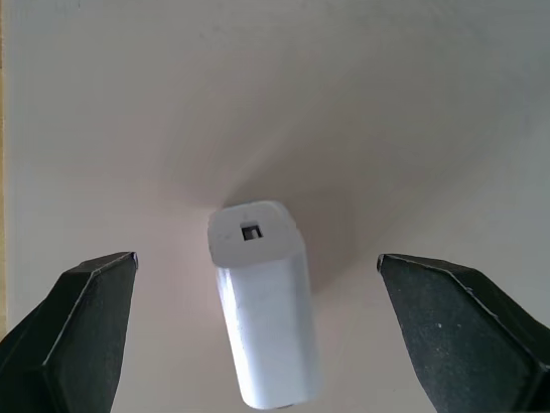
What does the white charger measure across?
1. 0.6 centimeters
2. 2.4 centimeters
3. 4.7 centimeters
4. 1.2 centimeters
2
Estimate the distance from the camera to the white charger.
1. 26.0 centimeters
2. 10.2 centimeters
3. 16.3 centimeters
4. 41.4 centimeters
2
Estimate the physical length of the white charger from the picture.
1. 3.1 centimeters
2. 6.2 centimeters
2
